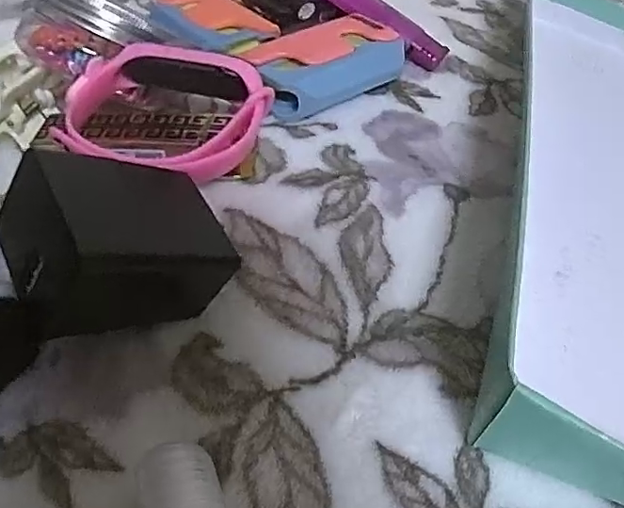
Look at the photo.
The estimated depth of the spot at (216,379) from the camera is 145 mm.
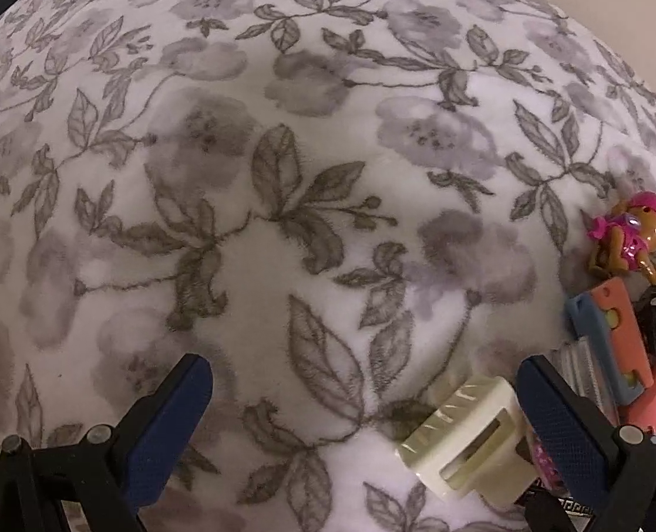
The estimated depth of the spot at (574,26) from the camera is 249 mm.
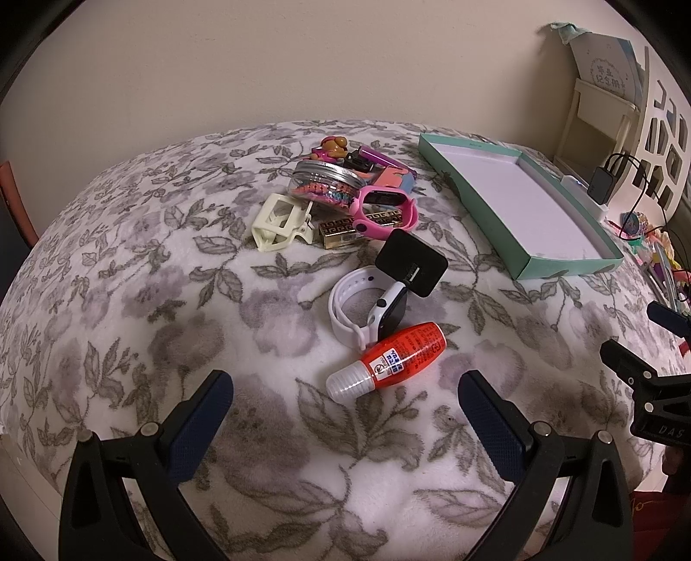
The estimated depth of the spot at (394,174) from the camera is 283 mm.
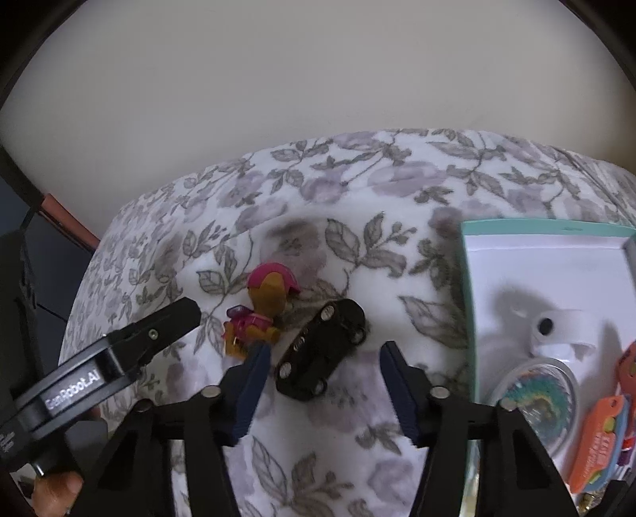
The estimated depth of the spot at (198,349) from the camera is 205 mm.
